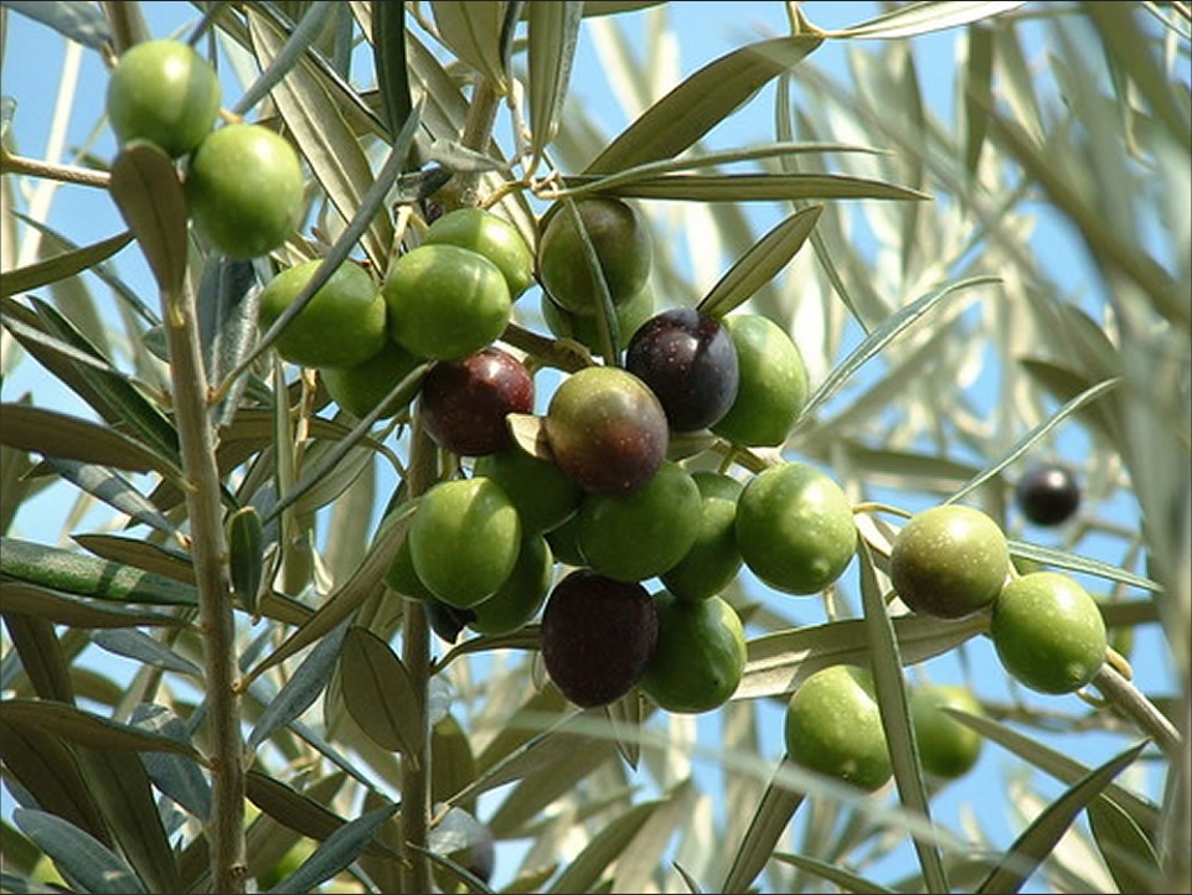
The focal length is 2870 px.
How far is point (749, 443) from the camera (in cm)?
48.3
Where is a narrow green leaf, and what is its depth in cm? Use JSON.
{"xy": [752, 186], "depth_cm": 45.1}
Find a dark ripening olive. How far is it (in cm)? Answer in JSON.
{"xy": [597, 636], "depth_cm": 44.9}
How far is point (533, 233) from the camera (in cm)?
47.1
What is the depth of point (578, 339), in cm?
47.0
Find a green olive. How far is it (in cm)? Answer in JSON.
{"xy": [246, 190], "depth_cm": 39.6}
